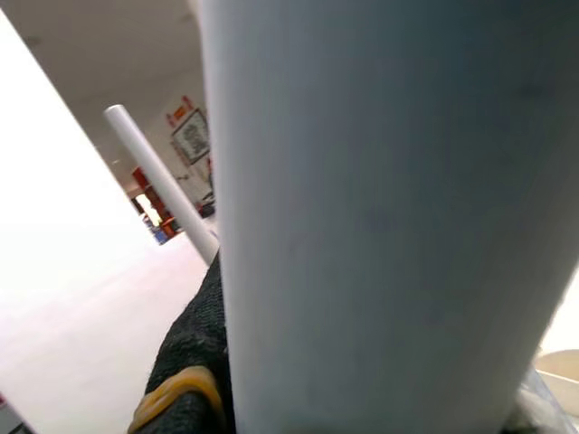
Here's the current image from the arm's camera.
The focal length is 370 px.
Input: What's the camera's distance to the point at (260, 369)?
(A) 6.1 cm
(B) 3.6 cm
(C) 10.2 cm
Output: A
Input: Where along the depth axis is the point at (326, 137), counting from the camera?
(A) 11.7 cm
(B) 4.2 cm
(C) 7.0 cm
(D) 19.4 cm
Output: B
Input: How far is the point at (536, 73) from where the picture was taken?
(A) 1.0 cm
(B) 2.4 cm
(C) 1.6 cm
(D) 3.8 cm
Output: D
